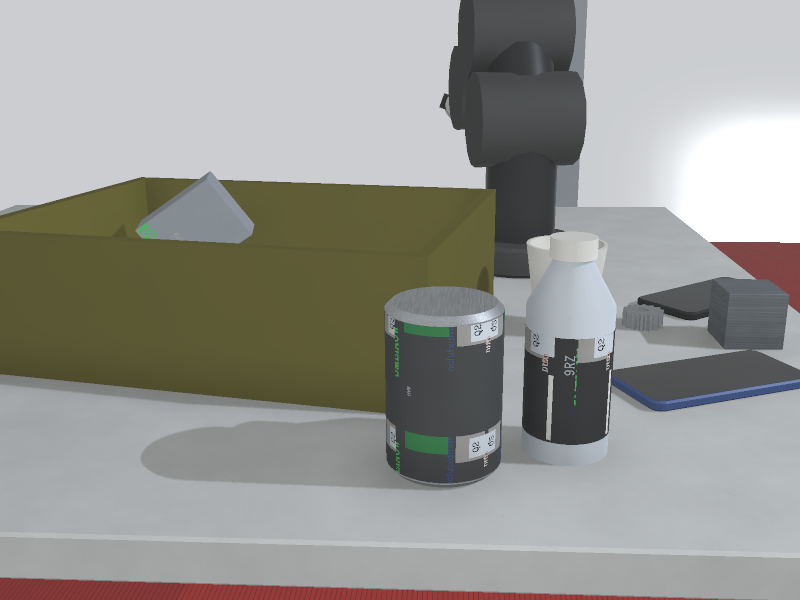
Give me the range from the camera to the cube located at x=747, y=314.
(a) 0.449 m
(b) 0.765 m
(b) 0.765 m
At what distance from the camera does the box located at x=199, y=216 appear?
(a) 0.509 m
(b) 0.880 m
(b) 0.880 m
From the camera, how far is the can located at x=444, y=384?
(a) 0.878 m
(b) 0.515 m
(b) 0.515 m
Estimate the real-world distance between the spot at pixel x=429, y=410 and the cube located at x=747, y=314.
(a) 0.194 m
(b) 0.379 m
(b) 0.379 m
